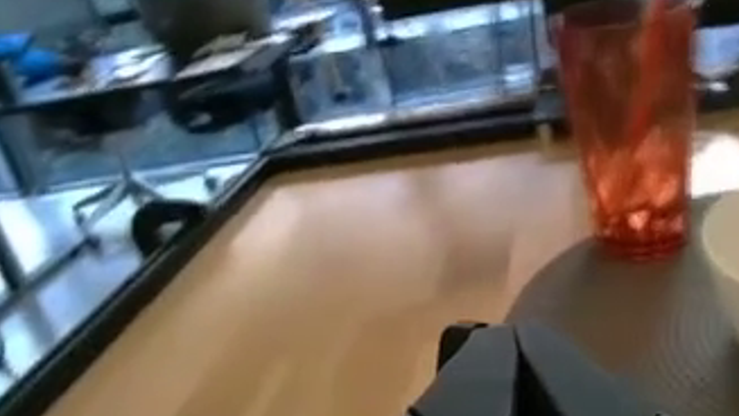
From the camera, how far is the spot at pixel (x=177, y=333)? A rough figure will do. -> 53cm.
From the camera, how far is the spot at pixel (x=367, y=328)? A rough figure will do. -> 47cm.
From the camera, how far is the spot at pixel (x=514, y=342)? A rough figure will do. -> 9cm.
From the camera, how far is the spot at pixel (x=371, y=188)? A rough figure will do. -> 71cm.
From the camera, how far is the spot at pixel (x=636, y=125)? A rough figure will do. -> 43cm.
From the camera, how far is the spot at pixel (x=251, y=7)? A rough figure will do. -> 224cm.
